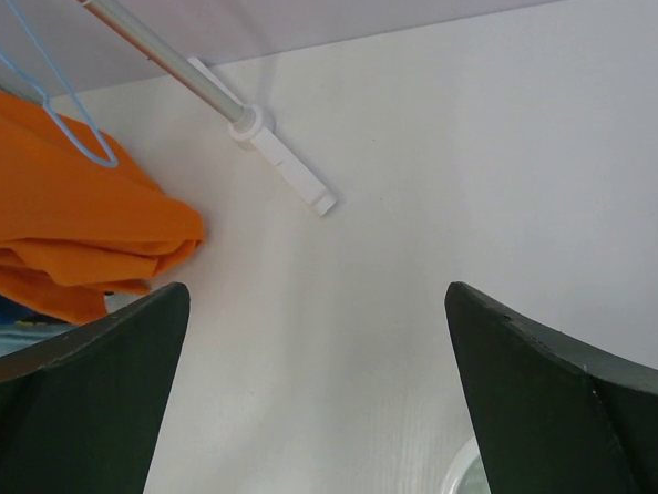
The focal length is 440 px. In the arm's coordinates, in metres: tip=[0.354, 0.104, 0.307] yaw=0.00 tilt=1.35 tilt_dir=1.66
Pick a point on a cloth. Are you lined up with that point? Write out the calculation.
Cloth: at (69, 228)
Where the gripper would land, going straight down: (433, 386)
Error right in the image ≈ -0.278 m
Error up in the image ≈ 0.122 m
Image right, in the arm's axes = (cos(yaw), sin(yaw)) = (cos(0.00), sin(0.00)) = (1.000, 0.000)
Image up, in the arm's axes = (-sin(yaw), cos(yaw)) = (0.000, 1.000)
Move = error right * image right + error up * image up = -0.278 * (1.000, 0.000) + 0.122 * (0.000, 1.000) = (-0.278, 0.122) m
Target = tip + move = (0.354, 0.104) + (-0.278, 0.122) = (0.076, 0.226) m
Distance to move = sqrt((-0.278)^2 + 0.122^2) = 0.304 m
Lined up (within 0.02 m)? 0.304 >= 0.02, so no
